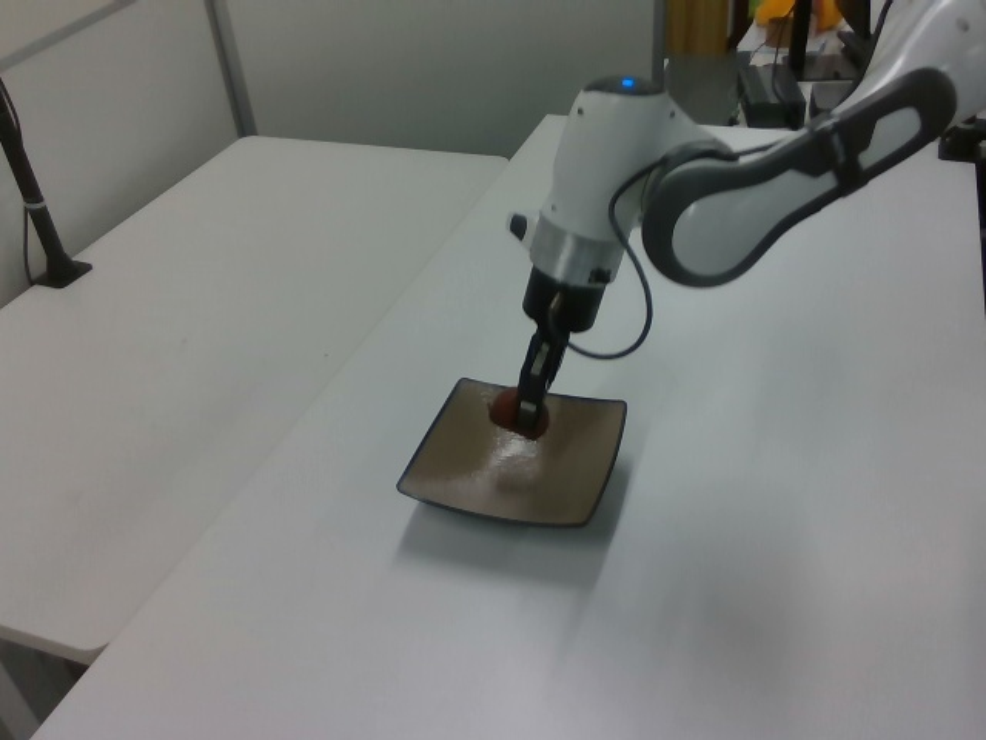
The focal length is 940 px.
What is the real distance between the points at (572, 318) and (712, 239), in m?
0.186
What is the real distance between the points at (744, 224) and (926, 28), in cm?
21.0
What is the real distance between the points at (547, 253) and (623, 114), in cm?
14.4
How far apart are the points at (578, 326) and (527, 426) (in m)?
0.132
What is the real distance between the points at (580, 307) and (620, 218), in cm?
9.4
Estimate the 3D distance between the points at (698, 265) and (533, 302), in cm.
19.1
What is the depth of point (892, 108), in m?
0.726
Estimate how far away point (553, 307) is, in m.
0.893
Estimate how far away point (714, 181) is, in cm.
74.6
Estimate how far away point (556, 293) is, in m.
0.891
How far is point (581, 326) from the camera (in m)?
0.907
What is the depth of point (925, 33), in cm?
74.3
